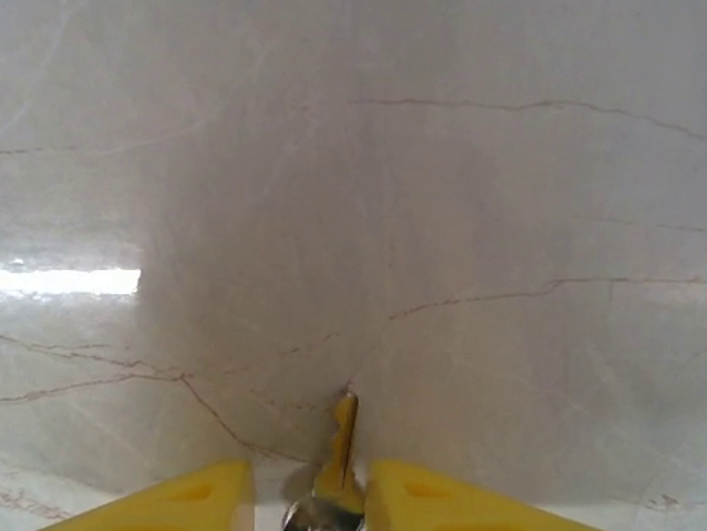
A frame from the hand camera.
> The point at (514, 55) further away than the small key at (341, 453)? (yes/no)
no
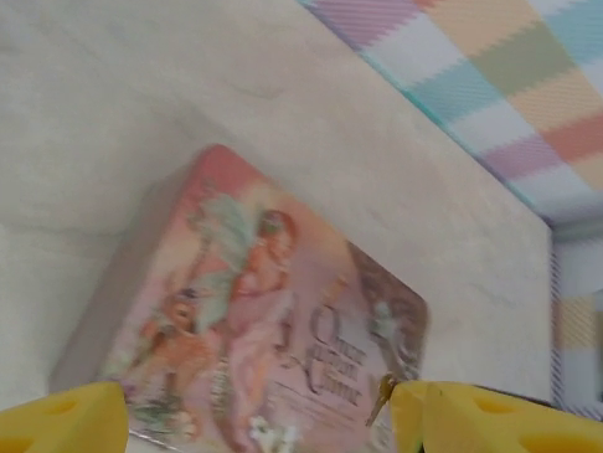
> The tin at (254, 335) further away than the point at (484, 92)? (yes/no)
no
